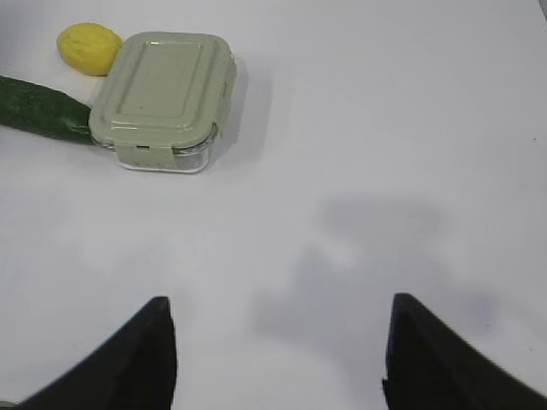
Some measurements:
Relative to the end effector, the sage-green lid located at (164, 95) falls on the left.
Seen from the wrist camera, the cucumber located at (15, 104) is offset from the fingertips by 0.224 m to the left.
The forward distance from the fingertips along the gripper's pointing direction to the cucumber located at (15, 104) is 0.352 m.
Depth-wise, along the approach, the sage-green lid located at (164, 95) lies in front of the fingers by 0.321 m.
